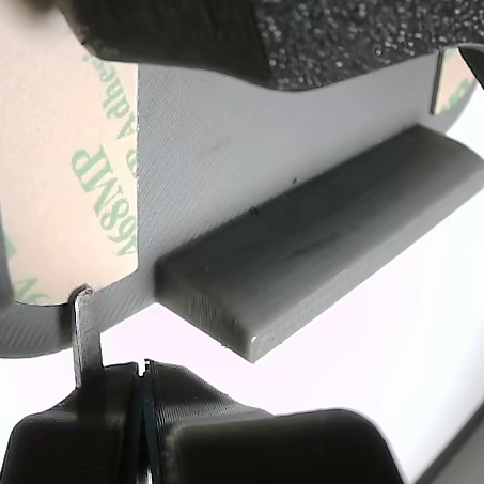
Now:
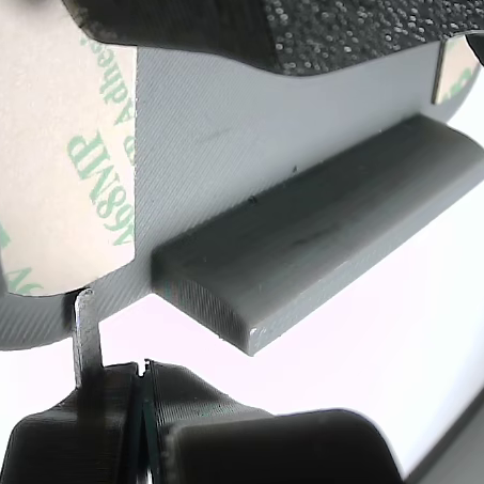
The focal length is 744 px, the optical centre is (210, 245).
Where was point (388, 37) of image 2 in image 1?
[378, 52]
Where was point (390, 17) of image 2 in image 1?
[380, 32]
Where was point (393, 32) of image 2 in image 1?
[383, 47]
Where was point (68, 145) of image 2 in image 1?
[72, 159]
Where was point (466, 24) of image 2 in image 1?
[454, 37]
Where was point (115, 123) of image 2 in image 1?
[118, 137]
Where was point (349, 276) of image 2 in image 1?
[349, 284]
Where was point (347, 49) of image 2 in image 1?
[339, 64]
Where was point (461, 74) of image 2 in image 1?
[459, 84]
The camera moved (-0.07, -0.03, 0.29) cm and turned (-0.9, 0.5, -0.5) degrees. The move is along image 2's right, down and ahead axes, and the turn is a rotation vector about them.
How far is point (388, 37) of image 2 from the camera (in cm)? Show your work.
In image 1: (378, 52)
Lens distortion: too large to triangulate
Estimated depth ≈ 6.5 cm
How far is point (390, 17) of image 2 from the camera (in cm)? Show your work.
In image 1: (380, 32)
Lens distortion: too large to triangulate
Estimated depth ≈ 6.3 cm
